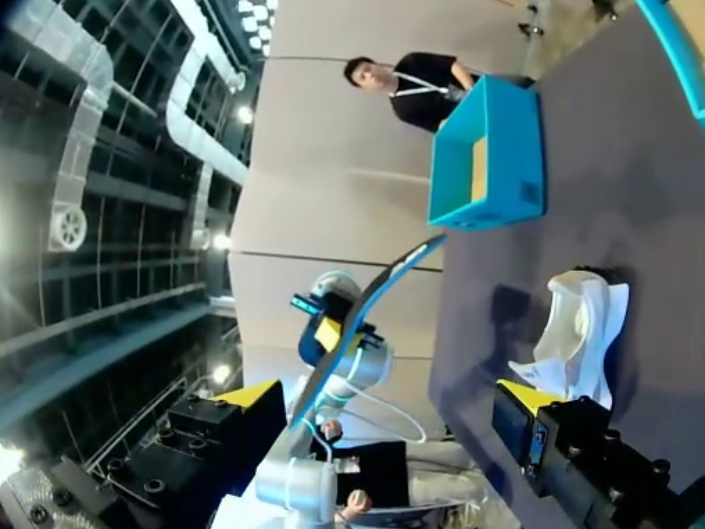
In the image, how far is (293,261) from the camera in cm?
181.2

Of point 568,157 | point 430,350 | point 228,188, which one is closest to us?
point 568,157

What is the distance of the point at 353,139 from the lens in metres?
1.893

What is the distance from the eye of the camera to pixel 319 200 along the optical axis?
74.98 inches

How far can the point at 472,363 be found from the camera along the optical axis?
2.437 feet

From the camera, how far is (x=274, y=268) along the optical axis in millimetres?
1831

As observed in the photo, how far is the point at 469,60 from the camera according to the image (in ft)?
5.308

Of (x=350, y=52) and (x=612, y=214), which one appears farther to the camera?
(x=350, y=52)

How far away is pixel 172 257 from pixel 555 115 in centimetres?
639.6

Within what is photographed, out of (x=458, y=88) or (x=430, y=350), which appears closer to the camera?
(x=458, y=88)

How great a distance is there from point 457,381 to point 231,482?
899 mm

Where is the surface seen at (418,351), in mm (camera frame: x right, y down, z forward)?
(499, 673, 2137)

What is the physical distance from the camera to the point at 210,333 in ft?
20.191

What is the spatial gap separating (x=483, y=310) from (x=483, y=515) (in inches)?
77.87

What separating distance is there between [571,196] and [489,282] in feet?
1.138

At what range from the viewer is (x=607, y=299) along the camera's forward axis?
0.892 ft

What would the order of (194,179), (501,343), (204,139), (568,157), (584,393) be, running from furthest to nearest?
(194,179) → (204,139) → (501,343) → (568,157) → (584,393)

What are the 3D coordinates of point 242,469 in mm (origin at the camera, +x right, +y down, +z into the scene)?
(-39, 67, 75)

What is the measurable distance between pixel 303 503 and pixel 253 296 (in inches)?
63.90

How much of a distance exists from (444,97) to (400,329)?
1.573m

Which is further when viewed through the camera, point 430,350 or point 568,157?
point 430,350

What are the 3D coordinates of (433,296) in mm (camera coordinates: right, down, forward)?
(548, 216, 1921)

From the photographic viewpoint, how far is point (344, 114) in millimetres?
1830
